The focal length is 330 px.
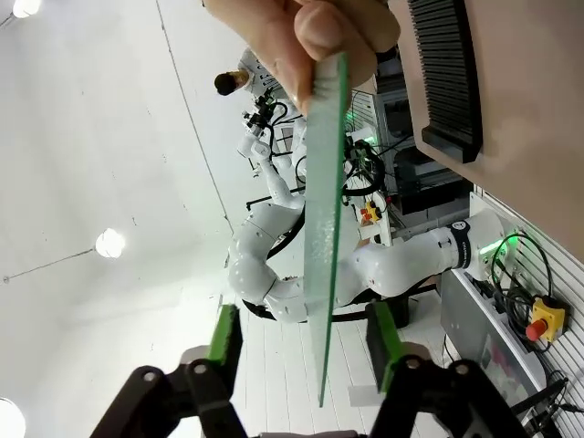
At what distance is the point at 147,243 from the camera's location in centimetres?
542.0

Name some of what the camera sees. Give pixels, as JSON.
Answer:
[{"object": "PCB", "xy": [324, 229]}]

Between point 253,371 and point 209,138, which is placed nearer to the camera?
point 253,371

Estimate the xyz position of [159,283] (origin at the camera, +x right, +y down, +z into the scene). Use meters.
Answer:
(-2.088, 0.888, 4.794)

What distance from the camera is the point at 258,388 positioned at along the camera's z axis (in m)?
2.862

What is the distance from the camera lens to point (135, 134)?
4.595m

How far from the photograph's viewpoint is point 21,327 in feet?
11.398

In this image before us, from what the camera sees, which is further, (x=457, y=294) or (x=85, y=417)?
(x=85, y=417)

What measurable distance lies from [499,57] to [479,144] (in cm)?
17.8

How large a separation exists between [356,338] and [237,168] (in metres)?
3.309

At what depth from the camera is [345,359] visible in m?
2.944

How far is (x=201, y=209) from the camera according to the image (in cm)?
539.4

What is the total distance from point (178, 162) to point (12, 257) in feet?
10.438

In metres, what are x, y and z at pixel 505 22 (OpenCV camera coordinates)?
(0.309, -0.296, 0.337)

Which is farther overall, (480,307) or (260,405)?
(260,405)

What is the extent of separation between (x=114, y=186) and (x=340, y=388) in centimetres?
453.6

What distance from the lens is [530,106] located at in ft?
1.193

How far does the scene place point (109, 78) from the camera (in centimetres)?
408.9
